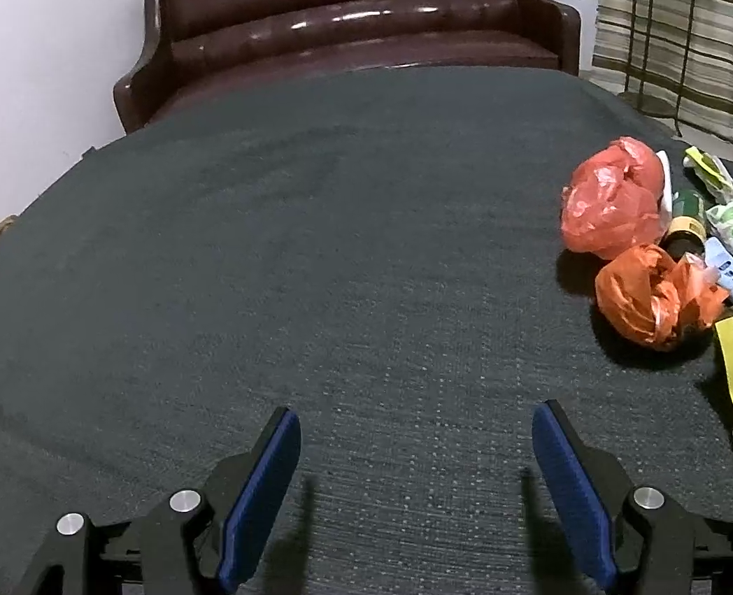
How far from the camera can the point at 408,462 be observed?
0.133 metres

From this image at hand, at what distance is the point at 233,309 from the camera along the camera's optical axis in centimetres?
19.9

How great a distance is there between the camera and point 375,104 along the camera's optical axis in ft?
1.337

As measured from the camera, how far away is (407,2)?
1.642 meters

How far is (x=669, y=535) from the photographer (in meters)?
0.054

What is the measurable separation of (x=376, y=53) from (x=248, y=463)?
177.4cm

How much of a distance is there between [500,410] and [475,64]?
163.4 cm

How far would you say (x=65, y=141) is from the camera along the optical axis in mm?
1540

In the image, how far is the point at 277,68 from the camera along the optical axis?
62.54 inches

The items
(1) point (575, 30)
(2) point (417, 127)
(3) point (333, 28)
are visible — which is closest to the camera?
(2) point (417, 127)

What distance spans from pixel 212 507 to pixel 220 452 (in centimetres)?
7.6

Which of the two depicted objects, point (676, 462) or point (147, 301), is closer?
point (676, 462)

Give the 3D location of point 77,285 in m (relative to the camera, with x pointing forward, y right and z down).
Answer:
(0.240, -0.195, -0.009)

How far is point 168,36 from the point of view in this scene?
5.265ft

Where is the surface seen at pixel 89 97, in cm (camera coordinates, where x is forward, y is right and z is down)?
(157.5, -135.1, -94.5)

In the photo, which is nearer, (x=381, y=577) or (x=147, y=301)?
(x=381, y=577)

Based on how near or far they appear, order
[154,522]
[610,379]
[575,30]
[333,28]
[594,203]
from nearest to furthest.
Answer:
[154,522], [610,379], [594,203], [575,30], [333,28]

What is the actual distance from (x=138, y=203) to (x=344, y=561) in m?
0.301

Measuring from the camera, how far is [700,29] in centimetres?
116.5

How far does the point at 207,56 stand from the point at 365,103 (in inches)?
67.81

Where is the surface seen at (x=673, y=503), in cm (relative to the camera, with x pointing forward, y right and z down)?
(6.1, 5.9, 4.1)

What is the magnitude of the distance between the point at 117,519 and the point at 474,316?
0.167 metres

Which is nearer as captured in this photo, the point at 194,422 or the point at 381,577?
the point at 381,577
